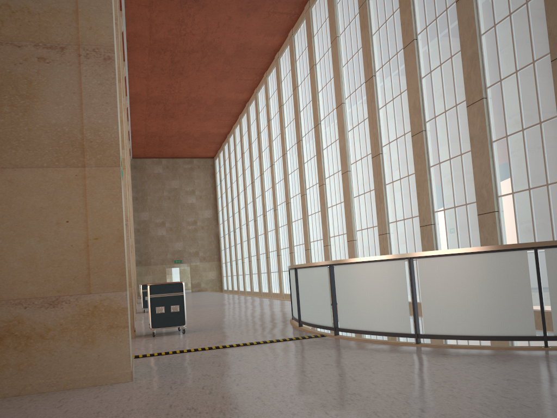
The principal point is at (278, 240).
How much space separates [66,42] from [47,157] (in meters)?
1.97

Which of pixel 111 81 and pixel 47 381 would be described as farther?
pixel 111 81

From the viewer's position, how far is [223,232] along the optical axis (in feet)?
194

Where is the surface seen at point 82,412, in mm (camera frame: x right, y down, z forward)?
(-2469, 2160, 6060)

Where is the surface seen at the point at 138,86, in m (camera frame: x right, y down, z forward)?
(-11.20, -12.38, 38.64)

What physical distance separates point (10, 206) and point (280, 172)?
29.0 m

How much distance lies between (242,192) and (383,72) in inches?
1147

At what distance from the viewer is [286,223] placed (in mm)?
34912

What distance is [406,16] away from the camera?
18.5 meters

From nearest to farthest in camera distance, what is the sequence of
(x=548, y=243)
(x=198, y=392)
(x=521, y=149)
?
(x=198, y=392) < (x=548, y=243) < (x=521, y=149)

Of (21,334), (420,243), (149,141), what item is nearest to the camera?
(21,334)

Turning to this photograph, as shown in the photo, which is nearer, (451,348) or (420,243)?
(451,348)

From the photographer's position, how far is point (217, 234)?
2474 inches

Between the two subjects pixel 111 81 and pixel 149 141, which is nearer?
pixel 111 81

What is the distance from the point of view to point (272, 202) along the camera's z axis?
125ft

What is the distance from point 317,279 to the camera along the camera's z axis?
472 inches

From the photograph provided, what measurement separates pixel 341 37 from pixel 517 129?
531 inches

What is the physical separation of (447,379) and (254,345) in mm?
5146

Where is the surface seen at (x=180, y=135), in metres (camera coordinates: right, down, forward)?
(-10.68, -11.45, 52.63)

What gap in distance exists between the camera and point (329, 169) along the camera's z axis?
1057 inches

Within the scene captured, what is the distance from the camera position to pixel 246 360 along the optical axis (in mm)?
8911

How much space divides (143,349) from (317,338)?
4.12 meters

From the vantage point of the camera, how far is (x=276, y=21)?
30266mm
